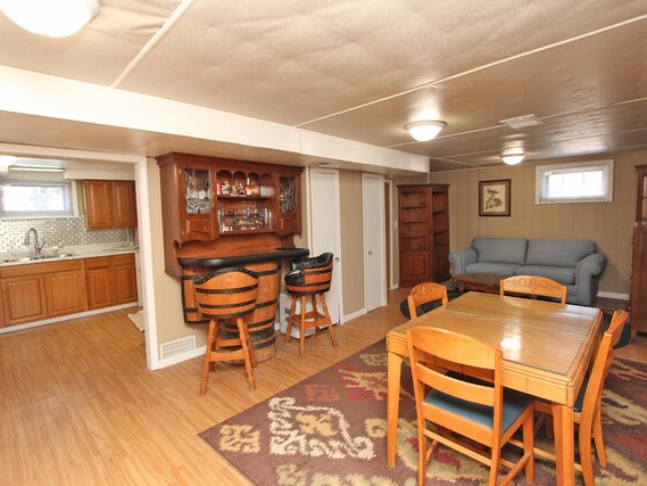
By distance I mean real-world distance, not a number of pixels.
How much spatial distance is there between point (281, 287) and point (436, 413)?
279 centimetres

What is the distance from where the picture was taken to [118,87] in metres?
2.09

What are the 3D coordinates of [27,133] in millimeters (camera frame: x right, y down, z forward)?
(-1868, -690, 2280)

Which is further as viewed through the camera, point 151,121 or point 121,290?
point 121,290

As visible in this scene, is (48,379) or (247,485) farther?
(48,379)

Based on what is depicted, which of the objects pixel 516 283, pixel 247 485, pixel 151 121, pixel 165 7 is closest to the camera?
pixel 165 7

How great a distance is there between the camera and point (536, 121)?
3.10m

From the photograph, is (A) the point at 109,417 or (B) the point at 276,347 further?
(B) the point at 276,347

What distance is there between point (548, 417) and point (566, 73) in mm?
2004

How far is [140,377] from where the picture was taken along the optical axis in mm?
3170

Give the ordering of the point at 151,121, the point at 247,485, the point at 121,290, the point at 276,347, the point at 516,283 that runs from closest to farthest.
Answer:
the point at 247,485, the point at 151,121, the point at 516,283, the point at 276,347, the point at 121,290

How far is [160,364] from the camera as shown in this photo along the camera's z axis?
3339mm

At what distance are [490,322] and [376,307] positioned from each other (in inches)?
121

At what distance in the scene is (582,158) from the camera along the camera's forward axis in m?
5.50

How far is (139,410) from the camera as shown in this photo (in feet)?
8.65

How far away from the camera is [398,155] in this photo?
456 centimetres

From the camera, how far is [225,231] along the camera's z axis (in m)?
3.49

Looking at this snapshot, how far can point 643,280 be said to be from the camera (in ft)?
12.2

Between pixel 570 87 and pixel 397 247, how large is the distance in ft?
14.4

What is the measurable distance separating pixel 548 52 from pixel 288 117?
5.78 feet

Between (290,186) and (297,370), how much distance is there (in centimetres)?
196

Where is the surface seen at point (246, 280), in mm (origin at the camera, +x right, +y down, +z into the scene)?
(-611, 296, 2860)

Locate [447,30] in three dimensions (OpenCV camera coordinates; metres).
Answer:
(0.53, -0.91, 1.54)
